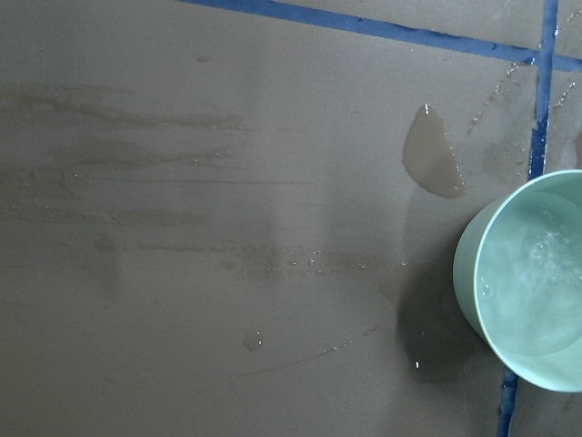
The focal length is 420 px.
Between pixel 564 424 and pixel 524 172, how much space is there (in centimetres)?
16.9

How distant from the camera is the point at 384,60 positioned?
0.263 metres

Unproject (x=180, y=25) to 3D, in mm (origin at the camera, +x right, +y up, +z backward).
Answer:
(-65, 114, -248)

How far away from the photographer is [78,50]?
0.241 m

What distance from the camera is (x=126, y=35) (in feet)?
0.802

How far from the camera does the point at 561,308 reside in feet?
0.888

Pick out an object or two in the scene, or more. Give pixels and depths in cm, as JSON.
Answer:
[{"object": "small puddle", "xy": [432, 164], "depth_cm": 26.7}, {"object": "bowl", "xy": [473, 274], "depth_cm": 22.7}]

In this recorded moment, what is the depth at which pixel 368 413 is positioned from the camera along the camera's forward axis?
261mm

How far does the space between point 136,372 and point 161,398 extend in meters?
0.021

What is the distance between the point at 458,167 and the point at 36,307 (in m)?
0.265

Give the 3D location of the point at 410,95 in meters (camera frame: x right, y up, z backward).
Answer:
(0.075, 0.079, -0.265)

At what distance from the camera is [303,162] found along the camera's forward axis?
0.257m

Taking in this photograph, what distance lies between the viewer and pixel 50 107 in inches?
9.41

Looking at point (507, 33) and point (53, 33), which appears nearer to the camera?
point (53, 33)

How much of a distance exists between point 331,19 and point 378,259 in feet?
0.493

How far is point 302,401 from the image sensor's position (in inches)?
10.09

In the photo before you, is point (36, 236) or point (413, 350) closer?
point (36, 236)
